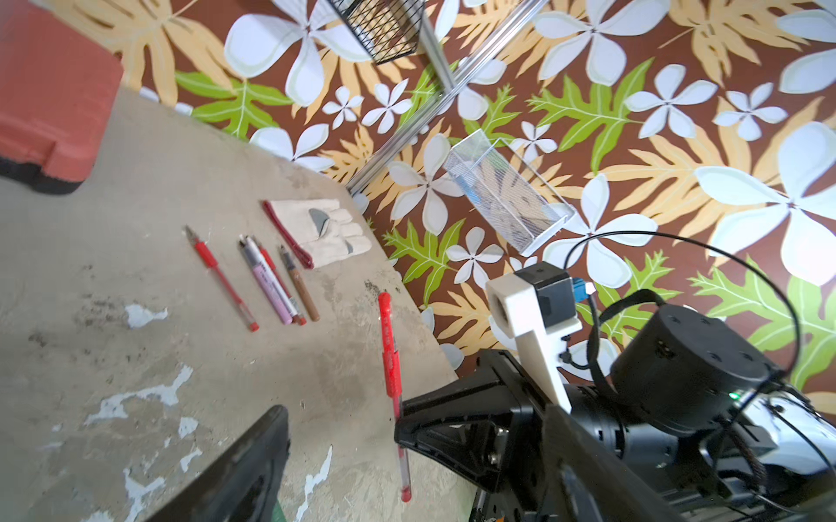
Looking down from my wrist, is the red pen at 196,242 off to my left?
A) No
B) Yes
B
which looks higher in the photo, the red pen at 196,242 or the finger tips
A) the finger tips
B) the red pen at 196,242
B
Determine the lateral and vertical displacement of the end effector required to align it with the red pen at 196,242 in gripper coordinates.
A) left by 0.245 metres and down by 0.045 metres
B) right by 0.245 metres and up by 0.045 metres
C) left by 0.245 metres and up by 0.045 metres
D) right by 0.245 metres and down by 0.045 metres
A
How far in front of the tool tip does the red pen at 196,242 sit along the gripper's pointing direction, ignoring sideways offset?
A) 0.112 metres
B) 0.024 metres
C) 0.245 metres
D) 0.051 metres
C
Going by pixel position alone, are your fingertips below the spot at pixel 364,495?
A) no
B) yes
A
